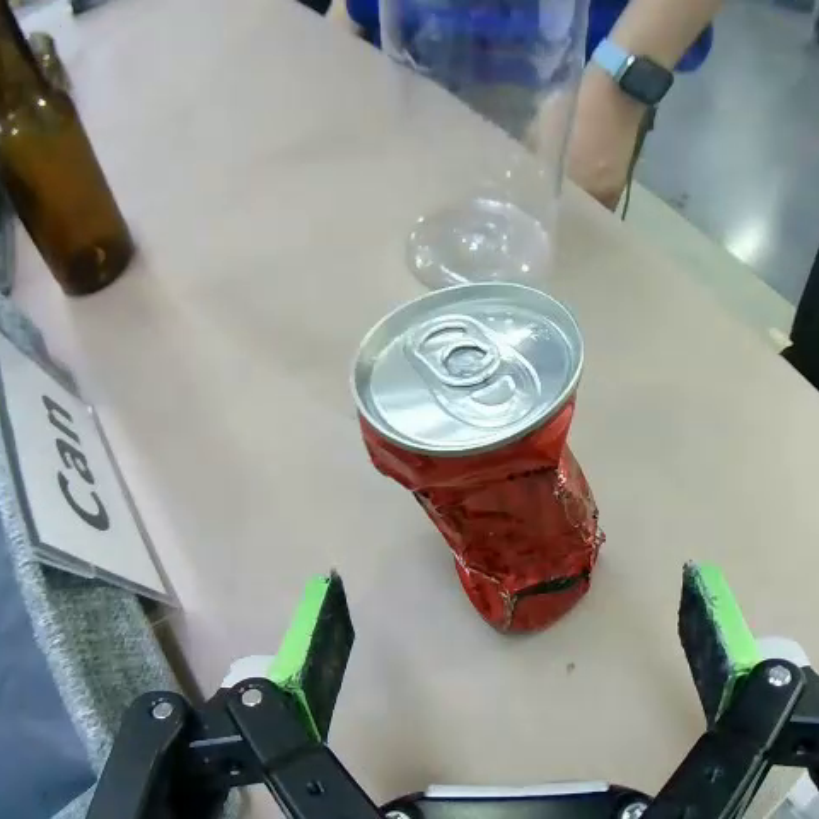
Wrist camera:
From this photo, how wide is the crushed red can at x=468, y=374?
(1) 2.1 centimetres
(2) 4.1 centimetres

(2) 4.1 centimetres

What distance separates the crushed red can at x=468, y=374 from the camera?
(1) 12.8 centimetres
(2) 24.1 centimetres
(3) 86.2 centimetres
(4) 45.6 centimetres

(1) 12.8 centimetres

